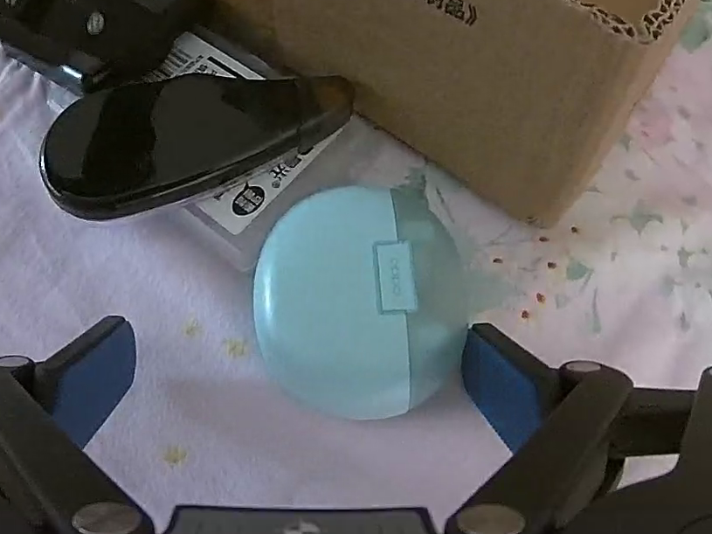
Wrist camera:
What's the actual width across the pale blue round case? ~44 mm
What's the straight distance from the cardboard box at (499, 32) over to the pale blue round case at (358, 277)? ~59 mm
